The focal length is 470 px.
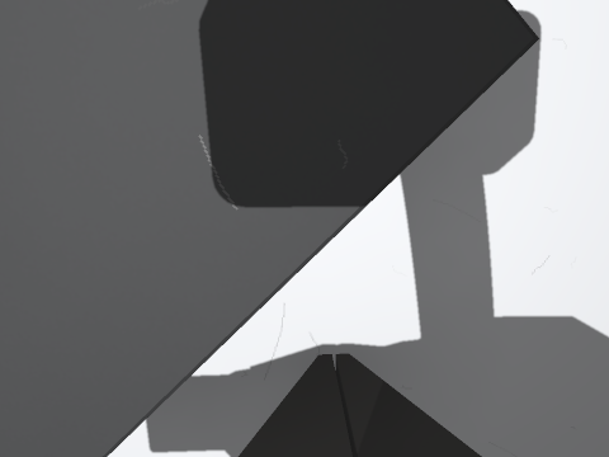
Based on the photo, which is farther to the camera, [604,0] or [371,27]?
[604,0]

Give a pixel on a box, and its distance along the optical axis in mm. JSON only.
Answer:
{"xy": [141, 187], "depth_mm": 63}

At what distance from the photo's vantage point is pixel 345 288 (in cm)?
11.4

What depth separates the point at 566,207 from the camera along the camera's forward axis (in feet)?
0.362

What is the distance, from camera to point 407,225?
0.110 metres

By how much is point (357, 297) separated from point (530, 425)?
0.061 metres

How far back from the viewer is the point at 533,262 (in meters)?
0.114

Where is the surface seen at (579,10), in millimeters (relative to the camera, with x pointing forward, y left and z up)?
(99, -58, 46)

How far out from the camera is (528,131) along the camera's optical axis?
10.5 centimetres

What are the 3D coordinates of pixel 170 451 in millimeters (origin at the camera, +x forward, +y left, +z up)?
(126, 36, -60)

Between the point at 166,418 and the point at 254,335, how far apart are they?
0.034m

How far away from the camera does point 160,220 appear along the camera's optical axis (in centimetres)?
6.4

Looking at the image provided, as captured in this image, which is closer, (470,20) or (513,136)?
(470,20)

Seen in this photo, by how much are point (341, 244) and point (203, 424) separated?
0.061m

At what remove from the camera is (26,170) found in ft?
0.202

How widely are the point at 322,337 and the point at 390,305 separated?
0.019 m

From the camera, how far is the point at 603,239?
0.113 meters

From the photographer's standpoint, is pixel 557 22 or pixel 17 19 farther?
pixel 557 22
